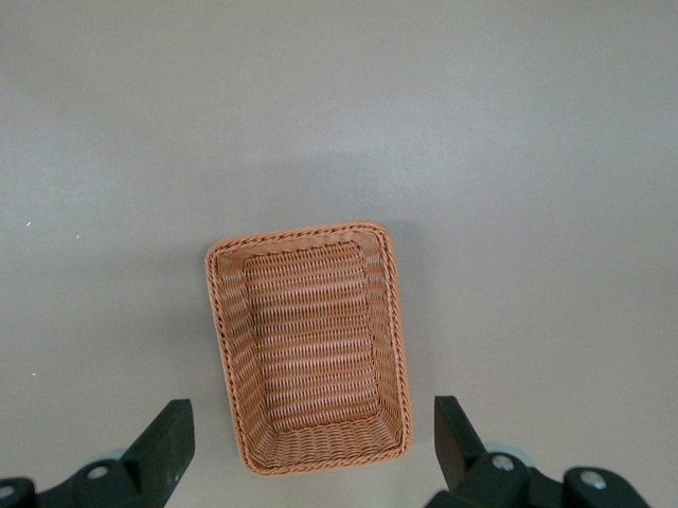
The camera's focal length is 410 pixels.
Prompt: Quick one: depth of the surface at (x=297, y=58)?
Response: Looks like 54.9 cm.

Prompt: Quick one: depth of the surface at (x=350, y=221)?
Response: Looks like 53.3 cm.

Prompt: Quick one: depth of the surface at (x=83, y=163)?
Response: Looks like 56.4 cm.

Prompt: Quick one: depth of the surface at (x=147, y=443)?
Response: Looks like 11.7 cm.

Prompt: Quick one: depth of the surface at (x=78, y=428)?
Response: Looks like 61.4 cm.

